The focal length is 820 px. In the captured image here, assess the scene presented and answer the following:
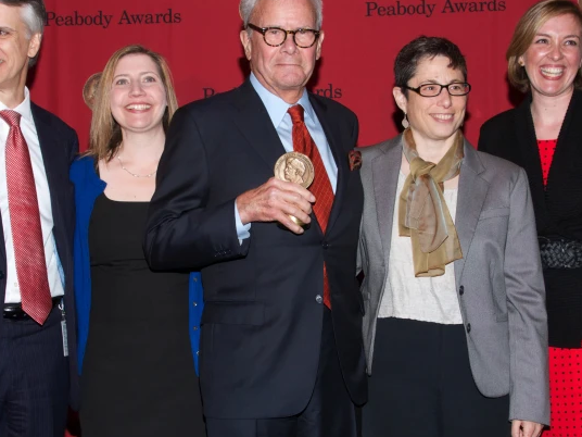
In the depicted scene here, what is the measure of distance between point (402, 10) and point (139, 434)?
2.37m

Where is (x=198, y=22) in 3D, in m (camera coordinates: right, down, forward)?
(-0.46, -0.96, 4.06)

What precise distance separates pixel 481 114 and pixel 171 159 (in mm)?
2052

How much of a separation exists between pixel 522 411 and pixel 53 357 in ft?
5.05

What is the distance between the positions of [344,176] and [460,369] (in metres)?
0.72

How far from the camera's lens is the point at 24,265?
8.58 feet

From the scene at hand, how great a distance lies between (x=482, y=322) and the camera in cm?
261

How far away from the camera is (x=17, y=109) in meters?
2.83

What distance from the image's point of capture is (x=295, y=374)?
8.17 feet

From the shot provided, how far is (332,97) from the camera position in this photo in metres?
4.10

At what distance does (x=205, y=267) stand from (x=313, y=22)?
87cm

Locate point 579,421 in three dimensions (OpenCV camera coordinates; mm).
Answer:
(1041, 731, 2969)

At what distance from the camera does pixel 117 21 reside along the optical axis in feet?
13.3

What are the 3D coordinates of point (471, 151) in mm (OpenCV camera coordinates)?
(612, -226, 2805)

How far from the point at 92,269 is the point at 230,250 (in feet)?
2.56

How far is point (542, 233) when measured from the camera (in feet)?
9.89

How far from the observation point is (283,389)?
97.5 inches

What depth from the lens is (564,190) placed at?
3.00 meters
